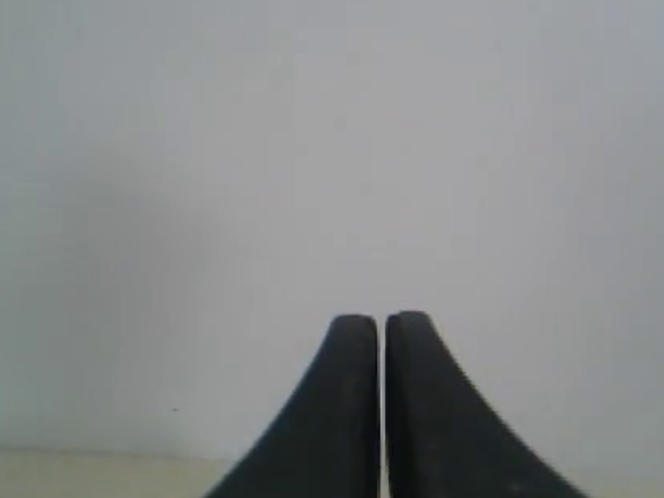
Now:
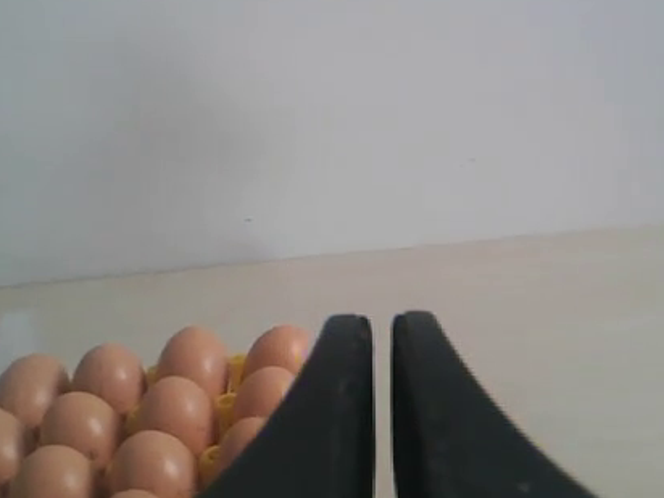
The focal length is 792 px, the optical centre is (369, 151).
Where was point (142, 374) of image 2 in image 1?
out of view
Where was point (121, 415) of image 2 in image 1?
out of view
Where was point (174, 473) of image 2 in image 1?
out of view
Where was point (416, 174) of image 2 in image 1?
hidden
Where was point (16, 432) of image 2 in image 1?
out of view
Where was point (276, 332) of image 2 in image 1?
out of view
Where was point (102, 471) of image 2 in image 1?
out of view
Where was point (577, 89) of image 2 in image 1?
[534, 336]
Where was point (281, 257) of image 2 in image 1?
[196, 459]
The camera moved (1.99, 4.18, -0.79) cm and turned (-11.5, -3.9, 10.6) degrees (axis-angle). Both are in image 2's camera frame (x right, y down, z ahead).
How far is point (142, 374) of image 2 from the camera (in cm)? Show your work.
Same point in image 1: out of view, so can't triangulate
Depth ≈ 46.7 cm
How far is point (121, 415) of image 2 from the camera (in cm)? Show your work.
Same point in image 1: out of view, so can't triangulate
Depth ≈ 45.0 cm
